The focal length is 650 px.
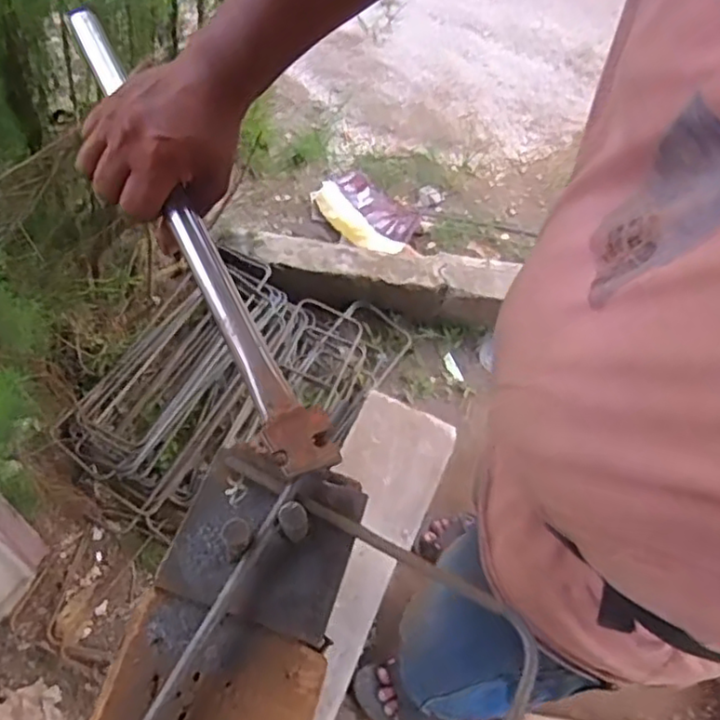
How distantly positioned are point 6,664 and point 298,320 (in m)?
0.831

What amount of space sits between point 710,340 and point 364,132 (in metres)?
1.668

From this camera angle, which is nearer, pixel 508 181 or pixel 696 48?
pixel 696 48

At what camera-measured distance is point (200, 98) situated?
0.414 m

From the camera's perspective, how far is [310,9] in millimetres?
429

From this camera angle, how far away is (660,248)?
273 millimetres

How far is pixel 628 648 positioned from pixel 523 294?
28.0 centimetres

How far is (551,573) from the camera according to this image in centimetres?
52.0

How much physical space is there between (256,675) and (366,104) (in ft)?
5.616

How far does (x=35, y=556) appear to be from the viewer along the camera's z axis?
111.0 centimetres

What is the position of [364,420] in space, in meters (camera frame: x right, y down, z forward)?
(0.007, 0.119, 1.297)

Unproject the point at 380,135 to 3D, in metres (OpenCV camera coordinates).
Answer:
(0.053, -0.611, 1.776)

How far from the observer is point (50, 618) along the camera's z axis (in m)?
1.098

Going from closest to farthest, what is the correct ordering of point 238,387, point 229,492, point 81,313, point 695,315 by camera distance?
point 695,315
point 229,492
point 81,313
point 238,387

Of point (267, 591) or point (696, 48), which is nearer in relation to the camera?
point (696, 48)

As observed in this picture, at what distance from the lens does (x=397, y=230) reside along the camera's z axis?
1.617m

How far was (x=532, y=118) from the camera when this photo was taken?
1.835 m

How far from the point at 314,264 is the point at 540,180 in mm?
664

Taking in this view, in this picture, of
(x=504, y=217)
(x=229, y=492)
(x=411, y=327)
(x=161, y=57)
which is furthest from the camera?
(x=504, y=217)

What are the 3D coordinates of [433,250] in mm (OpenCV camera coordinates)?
(177, -267, 1603)

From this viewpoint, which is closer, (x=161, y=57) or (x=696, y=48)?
(x=696, y=48)

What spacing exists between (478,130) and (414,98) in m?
0.213

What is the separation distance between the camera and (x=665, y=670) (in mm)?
487
